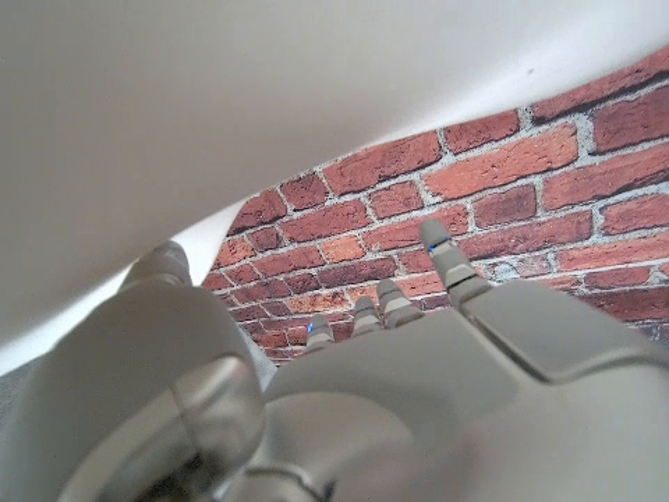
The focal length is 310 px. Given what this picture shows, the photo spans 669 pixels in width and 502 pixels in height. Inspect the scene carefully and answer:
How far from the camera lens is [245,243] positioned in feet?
2.267

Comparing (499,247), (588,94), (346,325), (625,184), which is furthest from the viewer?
(346,325)

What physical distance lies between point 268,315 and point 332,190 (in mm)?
471

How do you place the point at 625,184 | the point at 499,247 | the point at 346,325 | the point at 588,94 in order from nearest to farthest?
the point at 588,94 < the point at 625,184 < the point at 499,247 < the point at 346,325

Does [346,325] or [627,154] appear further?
[346,325]

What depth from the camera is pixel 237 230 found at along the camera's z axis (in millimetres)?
668

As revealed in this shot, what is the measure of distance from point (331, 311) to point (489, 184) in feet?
1.503

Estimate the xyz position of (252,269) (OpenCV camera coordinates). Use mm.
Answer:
(-202, 43, 749)

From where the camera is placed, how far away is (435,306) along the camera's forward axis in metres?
0.684

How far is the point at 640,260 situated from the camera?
51.0cm

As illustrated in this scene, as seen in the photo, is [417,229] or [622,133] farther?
[417,229]

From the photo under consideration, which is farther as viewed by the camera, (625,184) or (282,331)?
(282,331)

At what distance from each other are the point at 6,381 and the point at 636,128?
3.447 feet

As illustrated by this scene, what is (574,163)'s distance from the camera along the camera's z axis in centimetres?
43.0

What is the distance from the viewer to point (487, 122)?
0.418m

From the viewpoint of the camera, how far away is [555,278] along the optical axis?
568 millimetres

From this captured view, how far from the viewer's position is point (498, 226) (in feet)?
1.701

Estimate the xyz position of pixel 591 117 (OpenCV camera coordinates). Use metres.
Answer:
(0.304, -0.144, 0.392)

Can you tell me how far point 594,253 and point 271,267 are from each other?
598mm

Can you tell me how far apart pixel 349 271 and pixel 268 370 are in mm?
620

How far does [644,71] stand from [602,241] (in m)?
0.231

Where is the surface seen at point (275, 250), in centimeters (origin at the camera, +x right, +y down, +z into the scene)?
(-13.4, 0.0, 68.4)

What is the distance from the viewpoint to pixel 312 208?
1.897ft
